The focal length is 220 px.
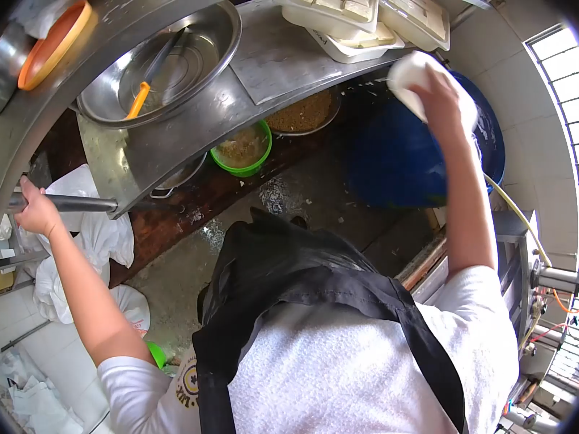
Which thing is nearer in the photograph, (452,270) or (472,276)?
(472,276)

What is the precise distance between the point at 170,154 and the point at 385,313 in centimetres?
61.0

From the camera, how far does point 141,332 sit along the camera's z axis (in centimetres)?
124.4

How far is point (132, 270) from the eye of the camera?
1147 mm

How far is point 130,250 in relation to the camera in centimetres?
113.6

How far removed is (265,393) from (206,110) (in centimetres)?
65.0

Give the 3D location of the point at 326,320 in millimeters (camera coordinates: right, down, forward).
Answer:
(37, 103, 204)

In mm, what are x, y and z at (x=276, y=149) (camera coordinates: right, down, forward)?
(-81, -416, 1326)

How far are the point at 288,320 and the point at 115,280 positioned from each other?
1.494m

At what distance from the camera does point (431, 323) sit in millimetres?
177

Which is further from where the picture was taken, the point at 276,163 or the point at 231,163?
the point at 276,163

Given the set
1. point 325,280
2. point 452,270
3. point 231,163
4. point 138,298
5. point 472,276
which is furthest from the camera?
point 138,298

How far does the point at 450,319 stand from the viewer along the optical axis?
0.174 m

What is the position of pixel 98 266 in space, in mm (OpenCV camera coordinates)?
(-1070, 274, 885)

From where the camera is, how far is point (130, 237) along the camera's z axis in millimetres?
1120

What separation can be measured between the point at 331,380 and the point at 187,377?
0.141 meters

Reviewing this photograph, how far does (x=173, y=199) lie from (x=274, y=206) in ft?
2.060

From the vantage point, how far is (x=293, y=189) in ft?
4.635

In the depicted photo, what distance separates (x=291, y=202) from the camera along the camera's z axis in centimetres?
143.5

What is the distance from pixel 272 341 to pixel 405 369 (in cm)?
12.8

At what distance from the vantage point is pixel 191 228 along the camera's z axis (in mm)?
1268

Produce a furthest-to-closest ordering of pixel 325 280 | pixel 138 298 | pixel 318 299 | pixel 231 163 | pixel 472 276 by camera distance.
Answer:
pixel 138 298 > pixel 231 163 > pixel 472 276 > pixel 325 280 > pixel 318 299

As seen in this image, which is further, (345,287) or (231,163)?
(231,163)
